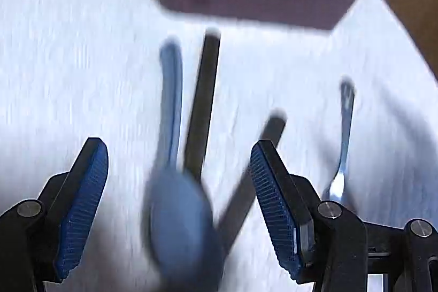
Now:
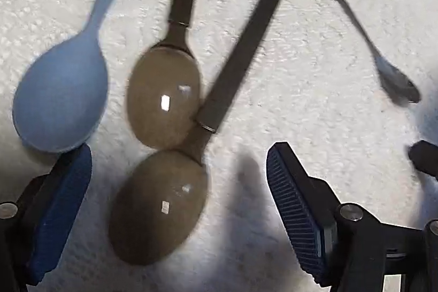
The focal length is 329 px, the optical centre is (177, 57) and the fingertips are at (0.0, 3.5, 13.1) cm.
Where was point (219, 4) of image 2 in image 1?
[230, 131]
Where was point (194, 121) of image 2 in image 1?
[206, 245]
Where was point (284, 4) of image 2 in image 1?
[290, 124]
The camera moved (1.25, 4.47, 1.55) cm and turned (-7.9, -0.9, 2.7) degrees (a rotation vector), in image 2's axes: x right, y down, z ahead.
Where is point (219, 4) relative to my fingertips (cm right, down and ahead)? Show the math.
Match in image 1: (230, 131)
Lens distortion: small
Without the rotation = (230, 131) rotated by (7.9, 0.9, -2.7) degrees = (236, 82)
Parallax in y = 82 - 4 = 78 px
Pixels from centre = 82 - 57 = 25 px
Depth = (focal length * move down - pixels from centre * move ahead) / parallax = (329 * 4.47 - 25 * 1.55) / 78 = (1470.63 - 38.75) / 78 = 1431.88 / 78 = 18.4 cm
Right of the camera = (x - centre x) * depth / focal length = (219 - 177) * 18.4 / 329 = 2.3 cm
Down from the camera = (y - centre y) * depth / focal length = (4 - 57) * 18.4 / 329 = -3.0 cm
Offset = (right, down, depth) - fingertips = (2.3, -3.0, 18.4) - (0.0, 3.5, 13.1) = (2.3, -6.5, 5.3) cm
Between the fingers? no
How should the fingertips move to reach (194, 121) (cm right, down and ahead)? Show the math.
Match in image 1: (206, 245)
Lens distortion: too large to triangulate
Depth by eye ≈ 13.6 cm
Right of the camera = (x - centre x) * depth / focal length = (194 - 177) * 13.6 / 329 = 0.7 cm
Down from the camera = (y - centre y) * depth / focal length = (121 - 57) * 13.6 / 329 = 2.6 cm
Offset = (right, down, depth) - fingertips = (0.7, 2.6, 13.6) - (0.0, 3.5, 13.1) = (0.7, -0.9, 0.5) cm
Between the fingers? maybe
